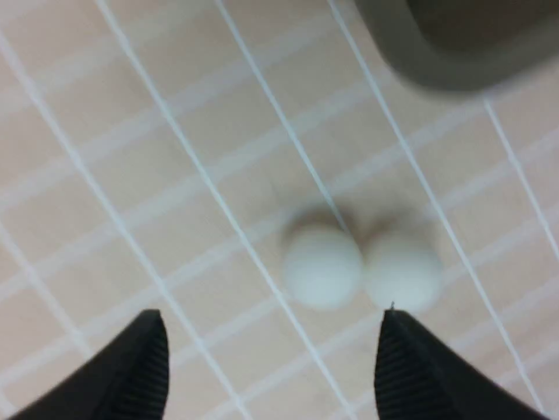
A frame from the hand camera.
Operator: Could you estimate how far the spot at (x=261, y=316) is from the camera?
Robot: around 0.271 meters
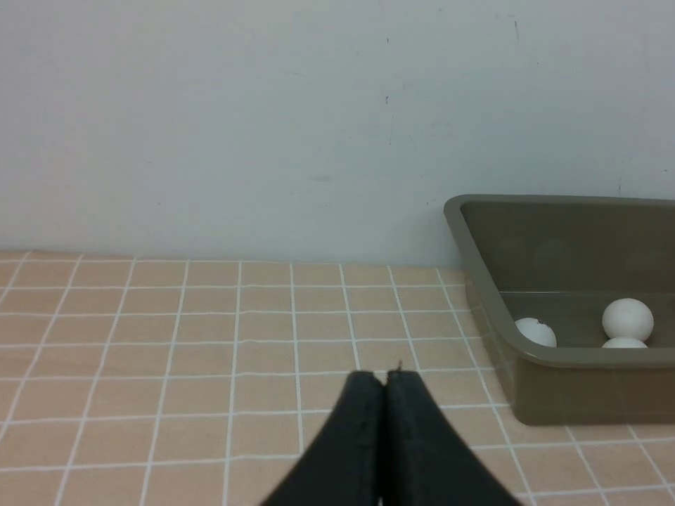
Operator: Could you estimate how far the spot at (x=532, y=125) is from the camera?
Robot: around 0.554 meters
